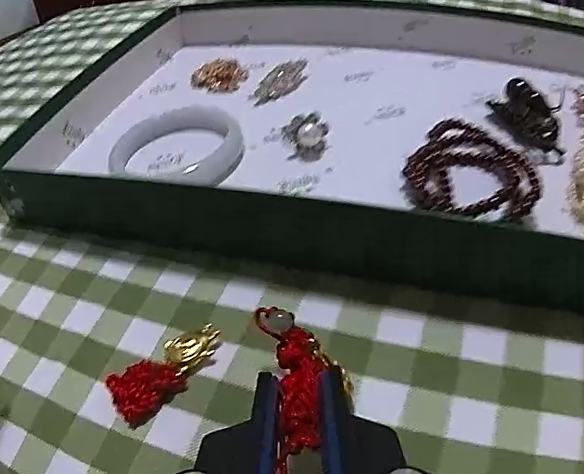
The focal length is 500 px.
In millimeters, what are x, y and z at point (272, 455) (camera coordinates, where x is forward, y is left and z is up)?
(83, 4, -39)

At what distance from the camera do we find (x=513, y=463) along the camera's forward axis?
0.121 m

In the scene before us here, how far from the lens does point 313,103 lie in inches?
10.59

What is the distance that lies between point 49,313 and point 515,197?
0.635 ft

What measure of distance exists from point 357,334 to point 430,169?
0.087m

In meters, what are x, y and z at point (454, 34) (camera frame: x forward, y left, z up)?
(0.294, -0.105, 0.132)

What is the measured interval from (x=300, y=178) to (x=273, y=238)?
0.055 meters

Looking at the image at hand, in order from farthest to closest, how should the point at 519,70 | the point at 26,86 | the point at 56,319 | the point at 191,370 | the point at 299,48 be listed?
the point at 26,86 > the point at 299,48 > the point at 519,70 > the point at 56,319 > the point at 191,370

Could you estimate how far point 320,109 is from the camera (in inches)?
10.38

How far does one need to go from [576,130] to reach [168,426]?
239 millimetres

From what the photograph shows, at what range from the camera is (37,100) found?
338mm

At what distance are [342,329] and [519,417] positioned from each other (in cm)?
6.5

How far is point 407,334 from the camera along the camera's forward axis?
0.520ft

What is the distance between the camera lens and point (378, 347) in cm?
15.6

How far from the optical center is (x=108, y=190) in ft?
0.600

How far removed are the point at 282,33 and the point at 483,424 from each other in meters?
0.289

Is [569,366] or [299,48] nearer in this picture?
[569,366]

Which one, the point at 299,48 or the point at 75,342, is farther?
the point at 299,48

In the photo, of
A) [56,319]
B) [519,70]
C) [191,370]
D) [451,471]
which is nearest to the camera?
[451,471]

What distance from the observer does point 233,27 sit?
0.339 metres

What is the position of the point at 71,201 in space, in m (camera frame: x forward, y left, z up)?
(0.197, 0.093, 0.016)

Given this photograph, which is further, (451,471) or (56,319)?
(56,319)

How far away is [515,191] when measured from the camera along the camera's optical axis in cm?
18.7
